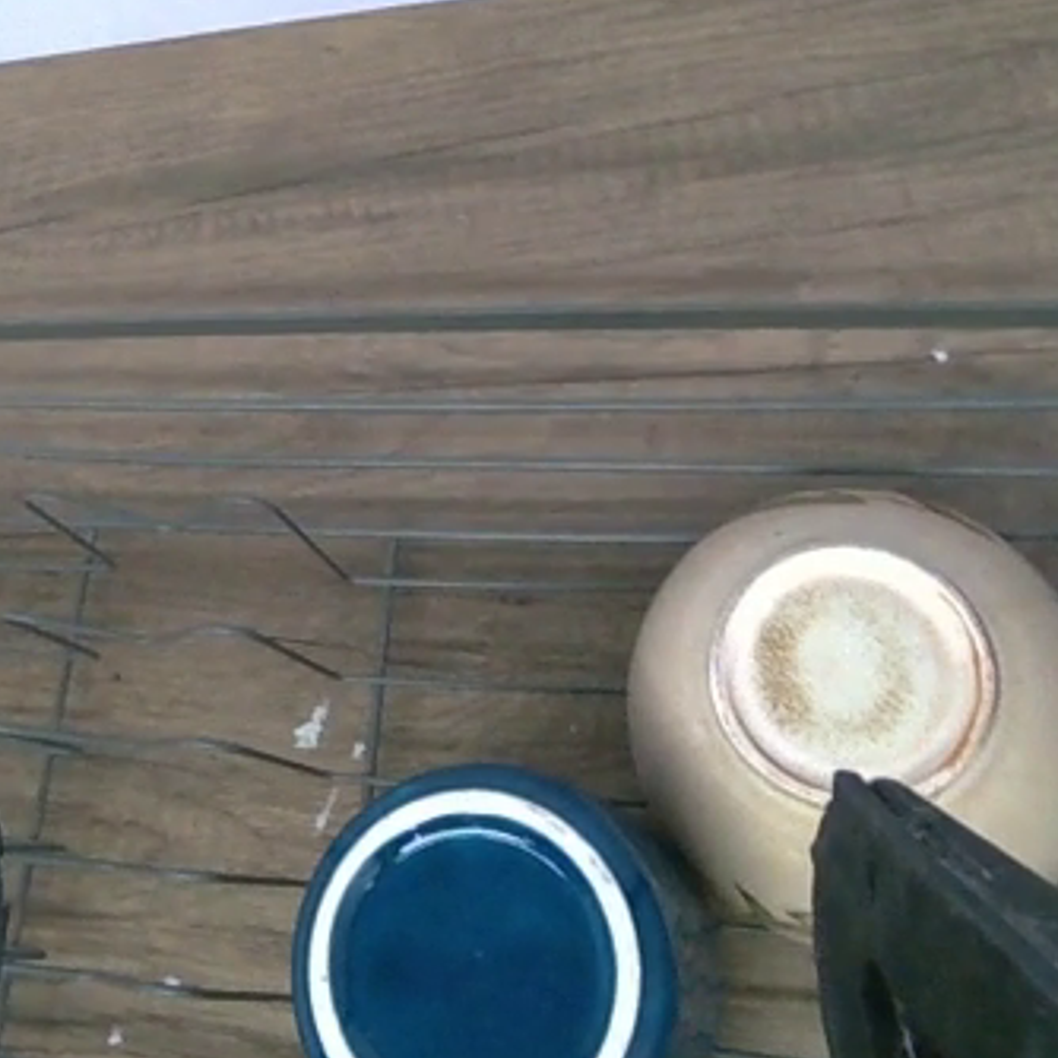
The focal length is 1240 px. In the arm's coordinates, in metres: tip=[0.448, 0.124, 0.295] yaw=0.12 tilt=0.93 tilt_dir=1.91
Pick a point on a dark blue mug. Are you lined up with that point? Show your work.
Dark blue mug: at (502, 955)
Spot straight below the gripper: (651, 957)
Error right in the image ≈ -0.030 m
Error up in the image ≈ 0.001 m
Image right, in the arm's axes = (cos(yaw), sin(yaw)) = (cos(0.12), sin(0.12)) = (0.993, 0.120)
Image up, in the arm's axes = (-sin(yaw), cos(yaw)) = (-0.120, 0.993)
Move = error right * image right + error up * image up = -0.030 * (0.993, 0.120) + 0.001 * (-0.120, 0.993) = (-0.030, -0.003) m
New position = tip + move = (0.448, 0.124) + (-0.030, -0.003) = (0.418, 0.121) m
Distance to move = sqrt((-0.030)^2 + (-0.003)^2) = 0.030 m
Lined up (within 0.02 m)? 0.030 >= 0.02, so no
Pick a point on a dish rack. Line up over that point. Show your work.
Dish rack: at (191, 581)
Spot straight below the gripper: (651, 957)
Error right in the image ≈ -0.156 m
Error up in the image ≈ 0.125 m
Image right, in the arm's axes = (cos(yaw), sin(yaw)) = (cos(0.12), sin(0.12)) = (0.993, 0.120)
Image up, in the arm's axes = (-sin(yaw), cos(yaw)) = (-0.120, 0.993)
Move = error right * image right + error up * image up = -0.156 * (0.993, 0.120) + 0.125 * (-0.120, 0.993) = (-0.170, 0.105) m
New position = tip + move = (0.448, 0.124) + (-0.170, 0.105) = (0.278, 0.229) m
Distance to move = sqrt((-0.170)^2 + 0.105^2) = 0.200 m
Lined up before the move (within 0.02 m)? 0.200 >= 0.02, so no
